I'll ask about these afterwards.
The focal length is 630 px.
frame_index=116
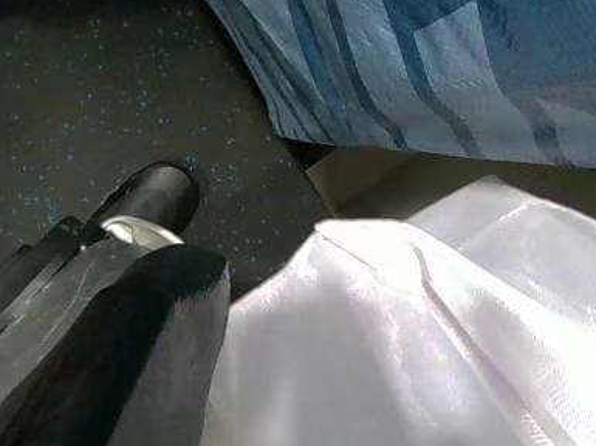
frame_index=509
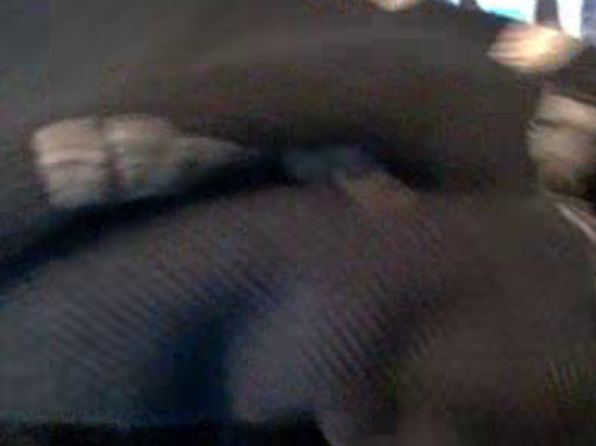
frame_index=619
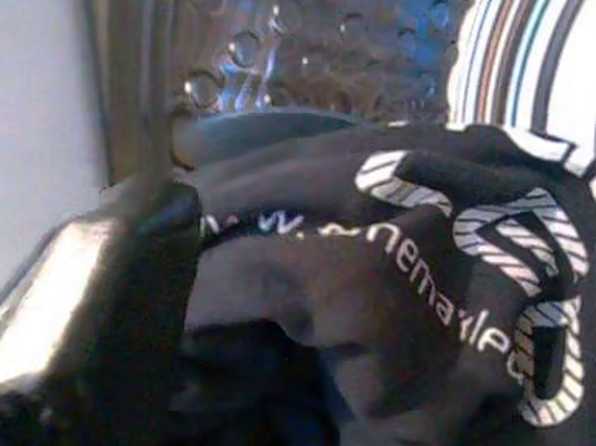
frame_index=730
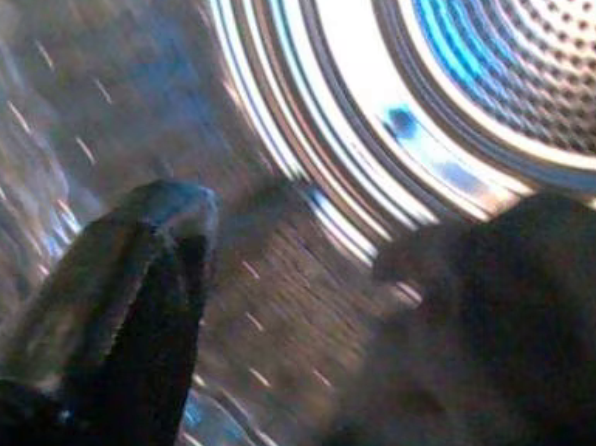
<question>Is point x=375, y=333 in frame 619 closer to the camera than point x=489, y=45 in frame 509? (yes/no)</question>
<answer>No</answer>
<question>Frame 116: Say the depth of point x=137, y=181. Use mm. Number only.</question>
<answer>597</answer>
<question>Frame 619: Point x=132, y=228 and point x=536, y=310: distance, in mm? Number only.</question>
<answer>103</answer>
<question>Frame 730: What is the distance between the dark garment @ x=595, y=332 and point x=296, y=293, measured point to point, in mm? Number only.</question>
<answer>416</answer>
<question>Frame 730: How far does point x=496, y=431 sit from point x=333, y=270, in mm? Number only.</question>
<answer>410</answer>
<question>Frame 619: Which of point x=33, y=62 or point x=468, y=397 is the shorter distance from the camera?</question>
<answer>point x=468, y=397</answer>
